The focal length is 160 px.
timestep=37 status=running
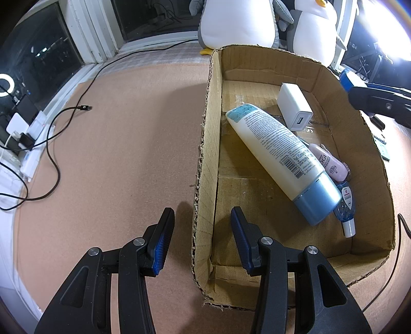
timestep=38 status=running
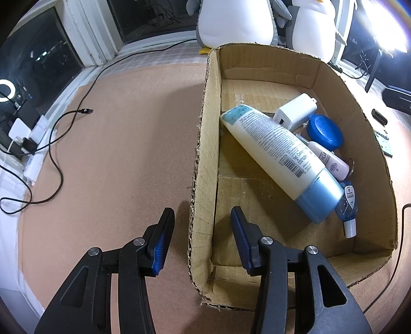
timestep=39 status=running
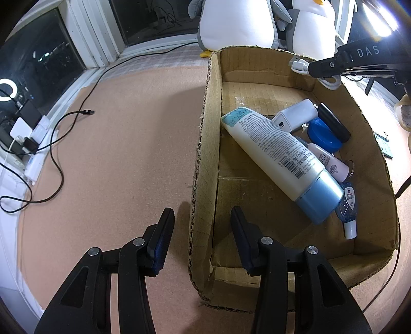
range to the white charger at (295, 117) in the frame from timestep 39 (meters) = 0.13
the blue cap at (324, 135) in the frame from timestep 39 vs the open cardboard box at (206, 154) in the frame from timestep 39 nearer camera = open cardboard box
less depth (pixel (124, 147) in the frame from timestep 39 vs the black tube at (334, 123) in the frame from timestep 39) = black tube at (334, 123) in the frame from timestep 39
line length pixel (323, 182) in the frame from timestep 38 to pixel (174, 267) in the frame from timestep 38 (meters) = 0.14
